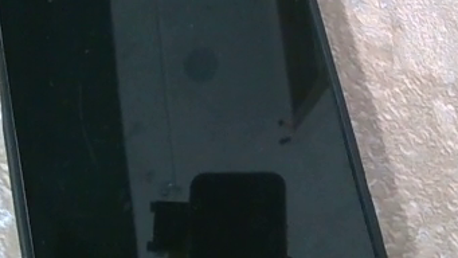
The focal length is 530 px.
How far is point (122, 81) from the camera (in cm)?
11.9
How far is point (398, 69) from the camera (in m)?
0.13
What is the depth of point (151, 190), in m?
0.12
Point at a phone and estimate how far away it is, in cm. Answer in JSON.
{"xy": [198, 124], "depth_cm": 11.9}
